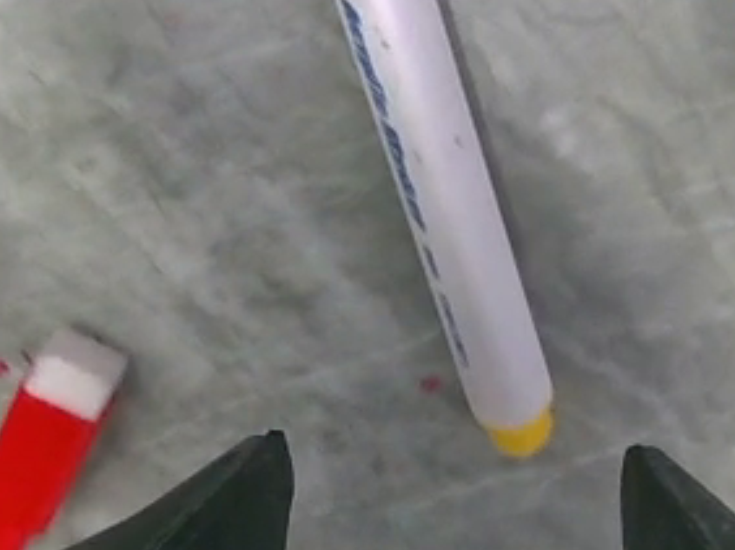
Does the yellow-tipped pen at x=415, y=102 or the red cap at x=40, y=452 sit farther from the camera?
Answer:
The red cap is more distant.
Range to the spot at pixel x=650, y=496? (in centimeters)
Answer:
The depth is 11.7 cm.
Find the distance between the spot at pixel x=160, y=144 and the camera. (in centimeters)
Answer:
About 15.3 cm.
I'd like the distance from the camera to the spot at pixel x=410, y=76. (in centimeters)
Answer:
Close to 13.5 cm.
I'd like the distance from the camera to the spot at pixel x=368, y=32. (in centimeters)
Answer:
Looks like 13.6 cm.
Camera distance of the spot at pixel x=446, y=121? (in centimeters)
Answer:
13.8 cm, roughly.
